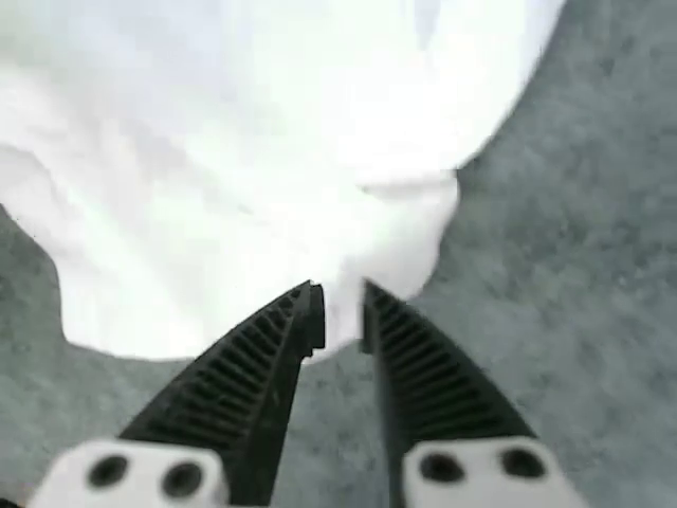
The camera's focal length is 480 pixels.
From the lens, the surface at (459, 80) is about 15cm away.
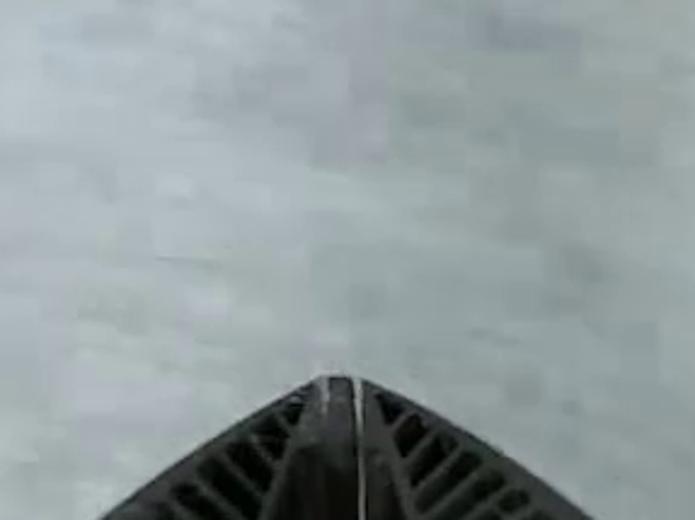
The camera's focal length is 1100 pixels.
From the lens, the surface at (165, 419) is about 22cm away.
